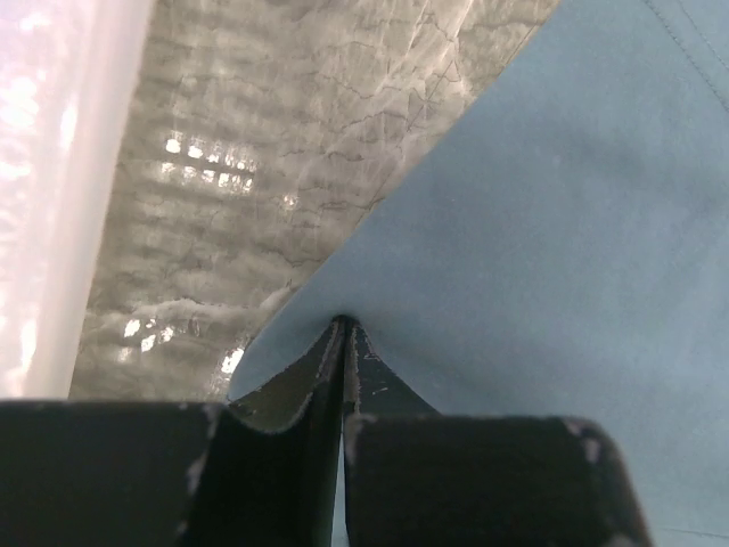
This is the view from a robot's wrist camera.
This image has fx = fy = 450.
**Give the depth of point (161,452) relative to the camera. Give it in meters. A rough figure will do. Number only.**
0.03

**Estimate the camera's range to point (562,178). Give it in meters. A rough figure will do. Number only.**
0.15

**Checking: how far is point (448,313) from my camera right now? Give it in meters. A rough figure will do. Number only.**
0.15

